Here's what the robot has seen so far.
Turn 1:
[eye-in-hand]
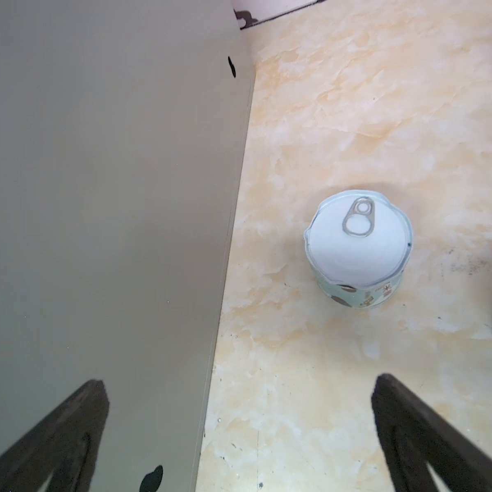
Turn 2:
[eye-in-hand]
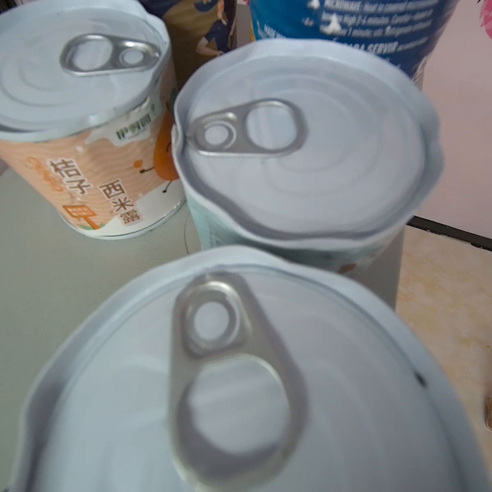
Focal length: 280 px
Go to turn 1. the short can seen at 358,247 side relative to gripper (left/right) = Right
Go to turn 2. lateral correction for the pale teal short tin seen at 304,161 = Right
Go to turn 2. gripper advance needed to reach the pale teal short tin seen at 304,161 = 0.5 inches
